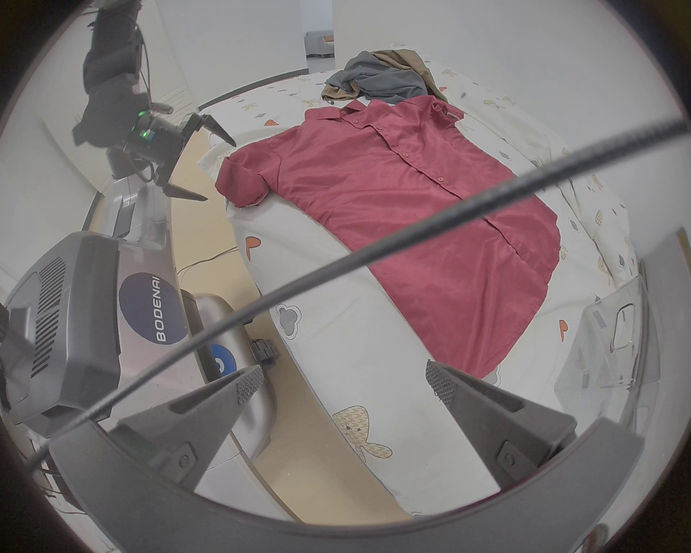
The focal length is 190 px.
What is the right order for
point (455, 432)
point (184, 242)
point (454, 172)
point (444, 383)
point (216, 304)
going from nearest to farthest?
1. point (444, 383)
2. point (455, 432)
3. point (454, 172)
4. point (216, 304)
5. point (184, 242)

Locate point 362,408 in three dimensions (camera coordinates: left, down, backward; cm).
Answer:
(-1.9, 14.6, -18.2)

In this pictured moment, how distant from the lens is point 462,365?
178mm

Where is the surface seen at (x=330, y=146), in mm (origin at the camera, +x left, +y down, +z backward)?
(29, -250, -312)

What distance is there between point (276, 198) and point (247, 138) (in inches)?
11.05

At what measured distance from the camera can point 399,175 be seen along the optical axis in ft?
1.024

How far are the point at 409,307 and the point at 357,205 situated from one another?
0.553 feet

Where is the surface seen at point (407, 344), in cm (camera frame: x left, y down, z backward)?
(-7.3, 7.9, -20.5)

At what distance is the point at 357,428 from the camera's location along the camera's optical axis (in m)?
0.173

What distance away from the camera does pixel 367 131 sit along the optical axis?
33.6 centimetres

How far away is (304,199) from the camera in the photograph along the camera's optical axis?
0.276m

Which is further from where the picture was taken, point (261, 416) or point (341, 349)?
point (261, 416)

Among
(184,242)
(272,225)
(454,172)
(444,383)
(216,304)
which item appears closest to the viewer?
(444,383)

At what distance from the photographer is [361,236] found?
0.837ft

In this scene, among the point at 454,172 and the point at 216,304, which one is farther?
the point at 216,304

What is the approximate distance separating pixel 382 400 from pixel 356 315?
0.339 feet

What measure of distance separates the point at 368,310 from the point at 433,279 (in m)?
0.094

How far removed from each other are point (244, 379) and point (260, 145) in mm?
448

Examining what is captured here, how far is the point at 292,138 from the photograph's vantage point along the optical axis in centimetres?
37.9

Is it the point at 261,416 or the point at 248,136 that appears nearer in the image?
the point at 261,416

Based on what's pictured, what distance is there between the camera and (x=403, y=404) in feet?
0.590

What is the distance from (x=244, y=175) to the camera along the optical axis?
25.0cm

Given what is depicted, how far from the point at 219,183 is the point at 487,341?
464 mm
